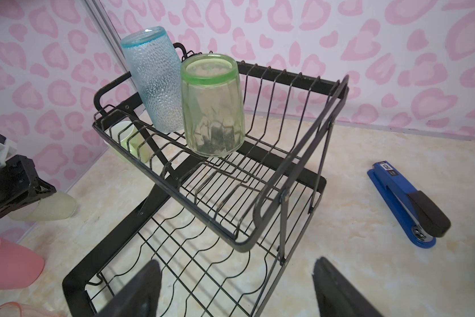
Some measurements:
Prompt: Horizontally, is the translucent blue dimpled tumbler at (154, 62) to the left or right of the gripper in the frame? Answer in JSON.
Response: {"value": "left"}

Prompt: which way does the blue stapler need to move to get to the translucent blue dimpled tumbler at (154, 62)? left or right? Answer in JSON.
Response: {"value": "left"}

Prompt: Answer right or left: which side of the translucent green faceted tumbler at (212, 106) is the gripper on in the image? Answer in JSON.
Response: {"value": "right"}

